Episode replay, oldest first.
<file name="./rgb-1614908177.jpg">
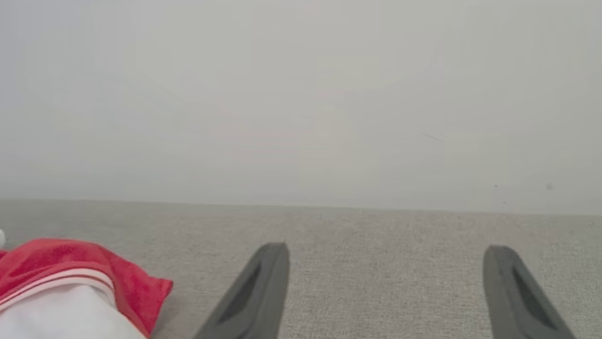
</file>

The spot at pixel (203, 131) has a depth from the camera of 63 centimetres.
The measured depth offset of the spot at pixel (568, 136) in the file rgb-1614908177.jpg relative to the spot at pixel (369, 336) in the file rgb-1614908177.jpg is 24 centimetres.
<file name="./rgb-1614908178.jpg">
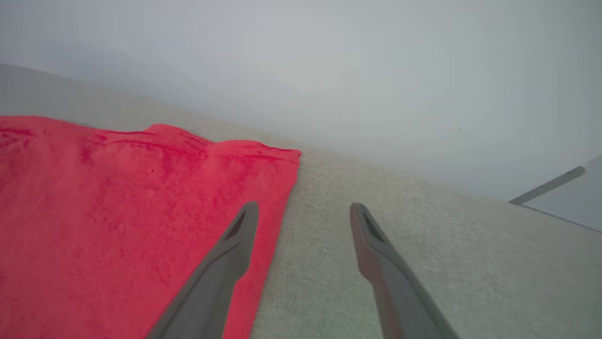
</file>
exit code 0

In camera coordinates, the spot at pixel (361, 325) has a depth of 17 centimetres.
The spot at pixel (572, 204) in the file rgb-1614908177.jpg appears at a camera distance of 56 centimetres.
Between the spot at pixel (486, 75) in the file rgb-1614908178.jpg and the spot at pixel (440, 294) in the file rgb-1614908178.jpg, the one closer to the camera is the spot at pixel (440, 294) in the file rgb-1614908178.jpg.
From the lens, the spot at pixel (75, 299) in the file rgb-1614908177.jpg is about 25 centimetres away.
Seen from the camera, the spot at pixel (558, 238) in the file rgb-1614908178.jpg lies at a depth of 22 centimetres.
